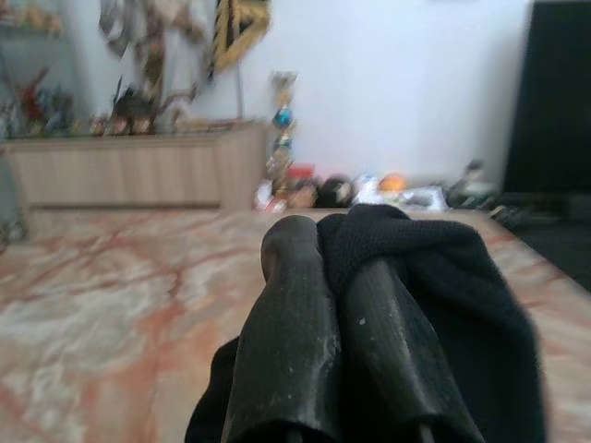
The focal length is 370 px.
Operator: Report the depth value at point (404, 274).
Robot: 8.3 centimeters
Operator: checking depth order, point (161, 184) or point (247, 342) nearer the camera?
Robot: point (247, 342)
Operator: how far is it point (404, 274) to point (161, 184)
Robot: 91.7 centimeters
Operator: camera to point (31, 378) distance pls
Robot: 33.8 centimeters
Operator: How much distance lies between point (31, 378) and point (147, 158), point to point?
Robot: 64.7 centimeters
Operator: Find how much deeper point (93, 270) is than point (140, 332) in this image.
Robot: 15.6 centimeters
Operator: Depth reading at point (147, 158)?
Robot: 89.7 centimeters
